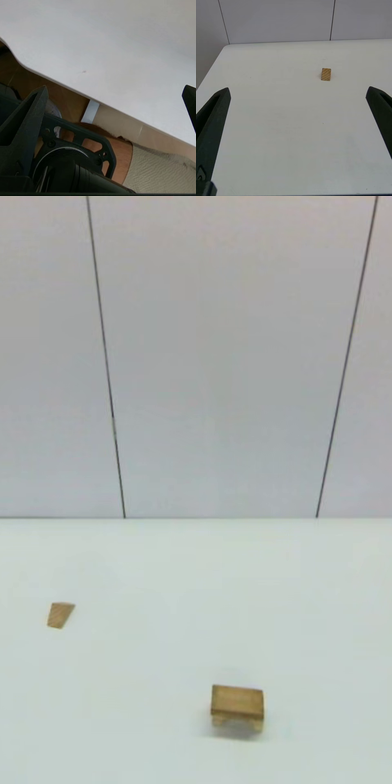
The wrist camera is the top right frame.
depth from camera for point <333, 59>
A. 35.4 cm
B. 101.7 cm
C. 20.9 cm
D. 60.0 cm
D
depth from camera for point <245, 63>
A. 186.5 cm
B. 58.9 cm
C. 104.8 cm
B
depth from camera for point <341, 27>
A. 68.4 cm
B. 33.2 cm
A
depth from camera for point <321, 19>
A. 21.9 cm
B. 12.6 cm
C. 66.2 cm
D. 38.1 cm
C
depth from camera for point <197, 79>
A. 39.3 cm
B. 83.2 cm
B
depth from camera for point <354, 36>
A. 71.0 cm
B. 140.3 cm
A
